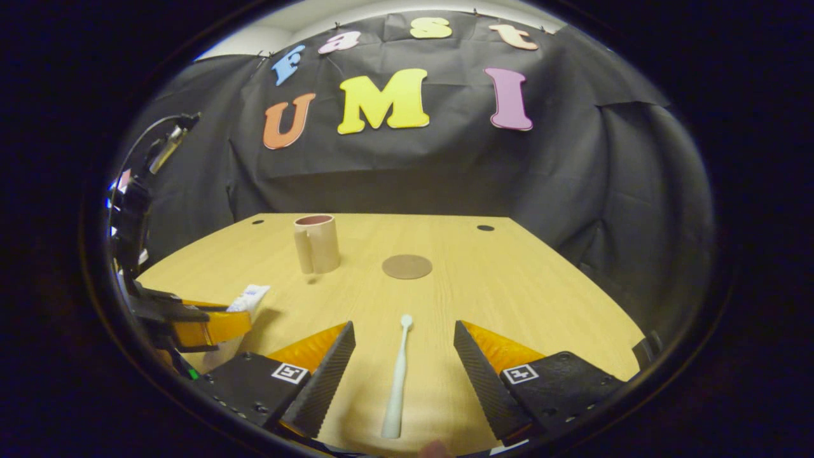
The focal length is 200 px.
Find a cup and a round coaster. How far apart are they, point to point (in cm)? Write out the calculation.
Cup: pixel (315, 226), depth ≈ 27.9 cm
Round coaster: pixel (402, 266), depth ≈ 33.6 cm
Offset in the image plane ≈ 14.8 cm
Depth offset = 33.6 − 27.9 = 5.7 cm
Straight-line distance = √(offset in the image plane² + depth offset²) = √(14.8² + 5.7²) = 15.9 cm
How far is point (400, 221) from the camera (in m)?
0.618
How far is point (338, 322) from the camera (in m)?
0.201
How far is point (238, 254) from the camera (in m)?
0.355
